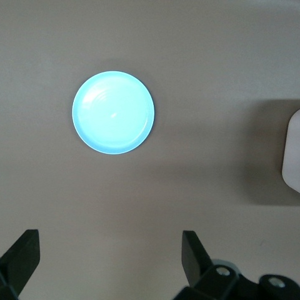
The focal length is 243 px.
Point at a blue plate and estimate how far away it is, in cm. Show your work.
Location: (113, 112)
Edges: (113, 71), (113, 154)
Apparent size = 154 - 71 = 83 px
True size ~ 18.6 cm
Depth = focal length * true size / apparent size = 243 * 18.6 / 83 = 54.5 cm
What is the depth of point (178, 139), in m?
0.57
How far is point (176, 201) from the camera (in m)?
0.60
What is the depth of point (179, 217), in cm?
60.7
